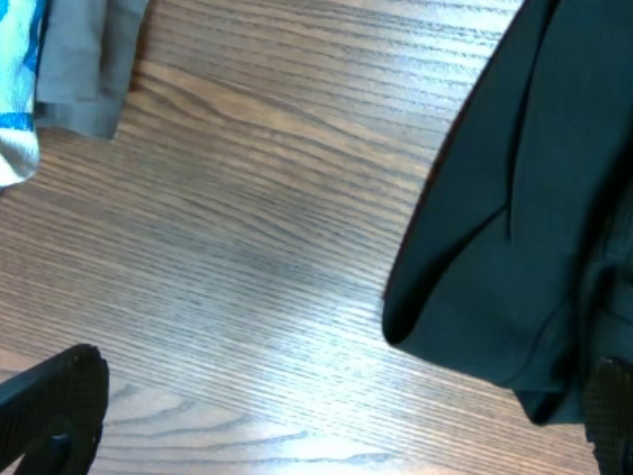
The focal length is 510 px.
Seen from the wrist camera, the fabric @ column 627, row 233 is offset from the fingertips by thirteen centimetres to the right.
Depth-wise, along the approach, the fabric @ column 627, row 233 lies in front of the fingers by thirteen centimetres.
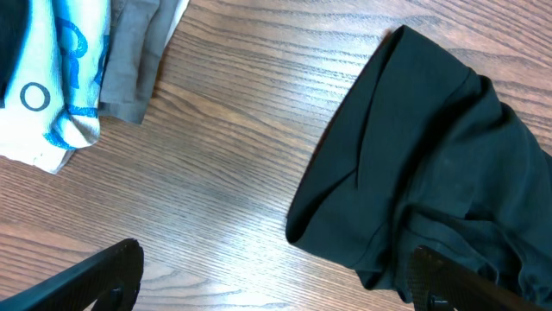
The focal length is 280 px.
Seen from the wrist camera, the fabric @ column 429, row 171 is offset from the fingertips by thirteen centimetres to the right.
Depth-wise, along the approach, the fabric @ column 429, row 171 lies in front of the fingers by thirteen centimetres.
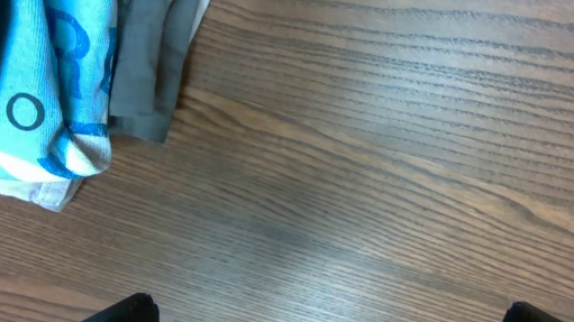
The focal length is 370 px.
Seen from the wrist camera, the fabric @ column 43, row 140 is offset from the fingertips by eleven centimetres to the left.
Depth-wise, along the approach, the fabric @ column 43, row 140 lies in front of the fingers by six centimetres.
